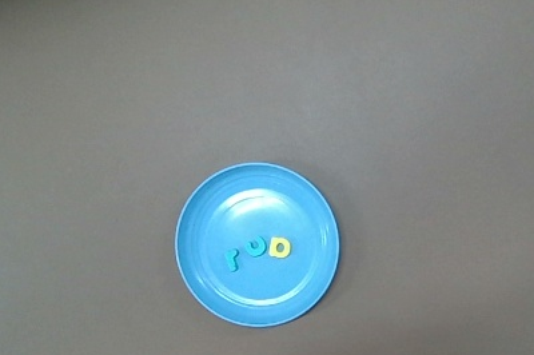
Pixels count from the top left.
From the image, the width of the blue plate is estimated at 0.20 m.
